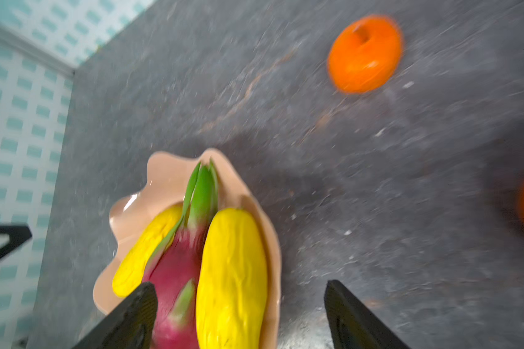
Q: In this photo, which edge of the yellow fruit at (232, 278) faces toward the orange at (367, 50): left or right?
A: right
Q: For someone standing across from the camera and looking straight back at it, is the dragon fruit at (173, 267) to the left or right of the orange at (367, 50)?
A: right
